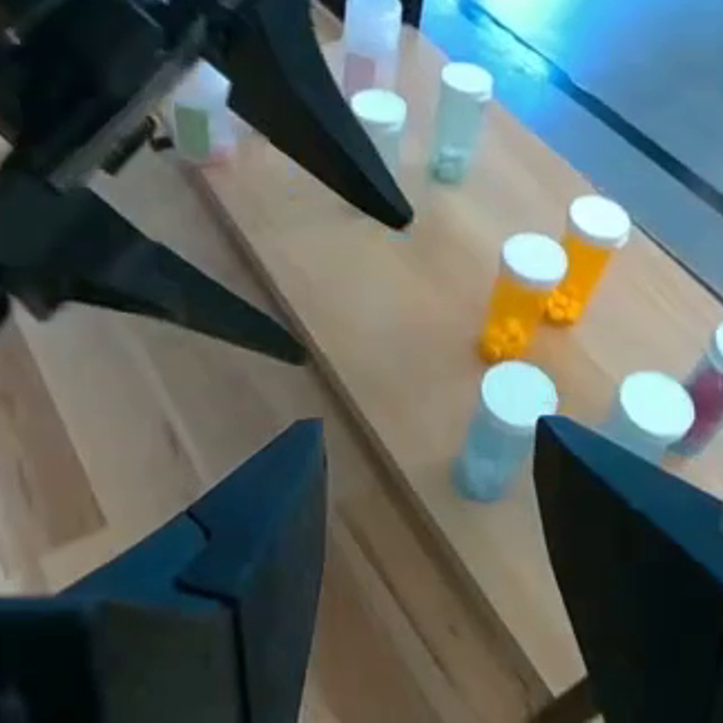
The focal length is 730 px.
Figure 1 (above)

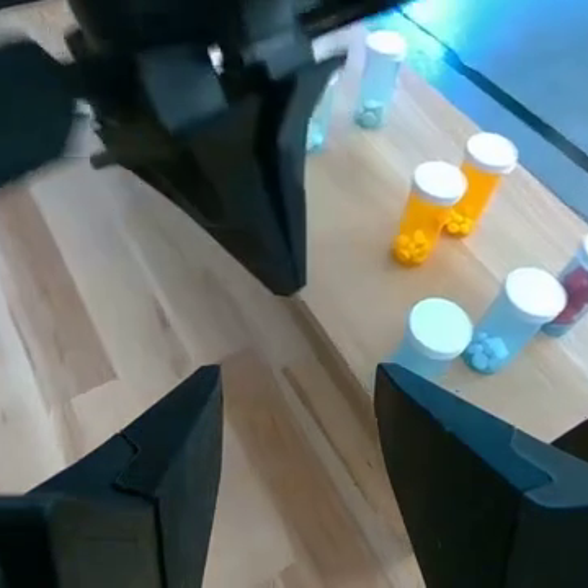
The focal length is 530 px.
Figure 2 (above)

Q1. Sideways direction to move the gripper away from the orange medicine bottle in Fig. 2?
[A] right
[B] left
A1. B

